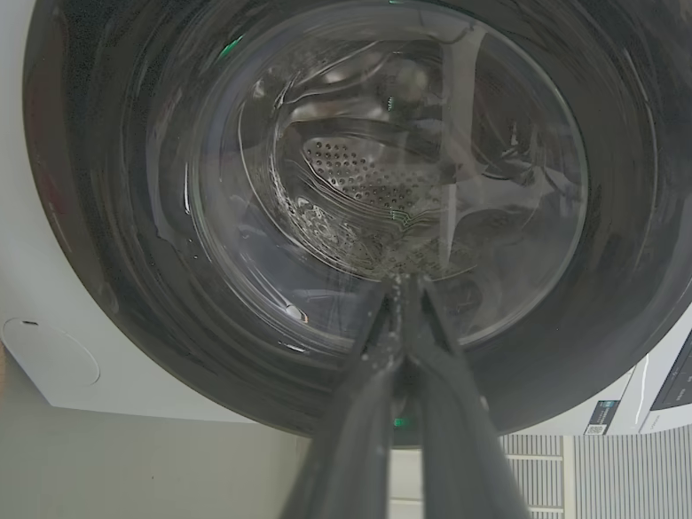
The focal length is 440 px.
1. How far does the spot at column 405, row 176 lie from the point of view of this shot? (in centimeters) Reply in plain English.
The spot at column 405, row 176 sits about 36.0 centimetres away.
2. is the spot at column 292, row 289 closer than 18 centimetres to the camera
No.
3. I want to know how far the spot at column 405, row 176 is from the spot at column 161, row 323. (in centimeters) Reply in plain English.
About 24.5 centimetres apart.
